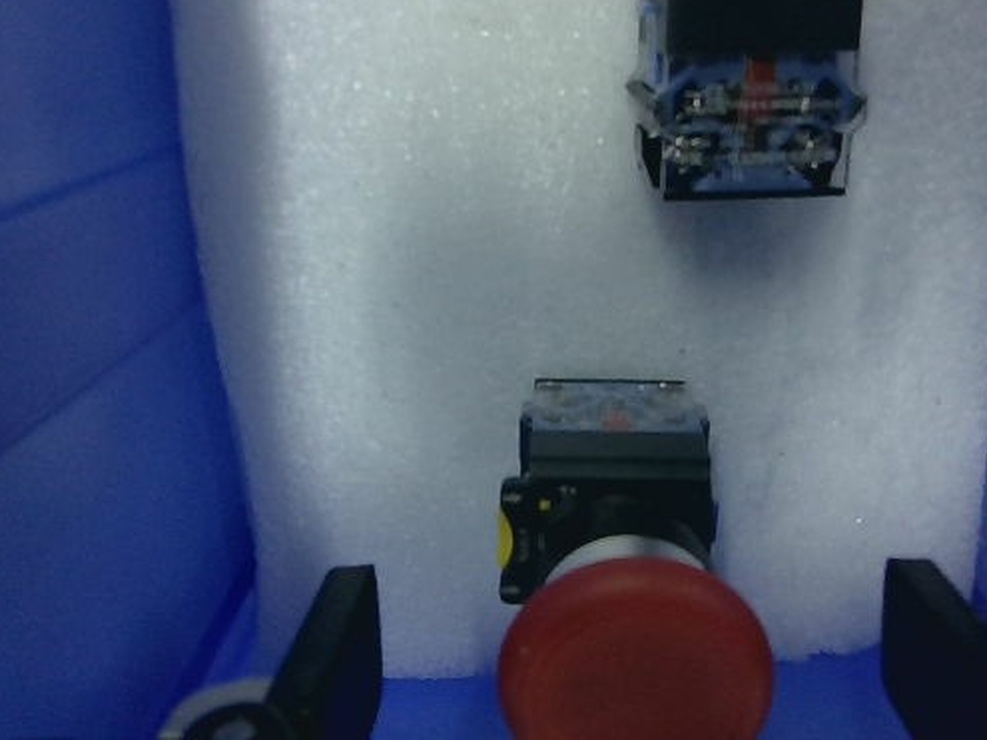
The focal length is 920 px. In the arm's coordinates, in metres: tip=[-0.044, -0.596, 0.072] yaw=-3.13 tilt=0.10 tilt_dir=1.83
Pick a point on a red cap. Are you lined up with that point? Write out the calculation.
Red cap: at (635, 649)
Where the gripper would land: (625, 596)
Offset right in the picture: about -0.002 m
Offset up in the picture: about 0.014 m (measured parallel to the ground, though from here the point appears below the landing spot)
Picture right, in the arm's axes = (cos(yaw), sin(yaw)) = (cos(-3.13), sin(-3.13)) = (-1.000, -0.012)
Picture up, in the arm's axes = (-sin(yaw), cos(yaw)) = (0.012, -1.000)
Move = offset right * picture right + offset up * picture up = -0.002 * (-1.000, -0.012) + 0.014 * (0.012, -1.000) = (0.002, -0.014) m
Target = tip + move = (-0.044, -0.596) + (0.002, -0.014) = (-0.042, -0.610) m
Distance to move = sqrt(0.002^2 + (-0.014)^2) = 0.014 m
Lined up (within 0.02 m)? 0.014 < 0.02, so yes
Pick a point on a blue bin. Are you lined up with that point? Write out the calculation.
Blue bin: at (80, 539)
Where the gripper would land: (625, 596)
Offset right in the picture: about -0.088 m
Offset up in the picture: about 0.018 m
Picture right, in the arm's axes = (cos(yaw), sin(yaw)) = (cos(-3.13), sin(-3.13)) = (-1.000, -0.012)
Picture up, in the arm's axes = (-sin(yaw), cos(yaw)) = (0.012, -1.000)
Move = offset right * picture right + offset up * picture up = -0.088 * (-1.000, -0.012) + 0.018 * (0.012, -1.000) = (0.088, -0.017) m
Target = tip + move = (-0.044, -0.596) + (0.088, -0.017) = (0.044, -0.613) m
Distance to move = sqrt(0.088^2 + (-0.017)^2) = 0.090 m
Lined up (within 0.02 m)? 0.090 >= 0.02, so no
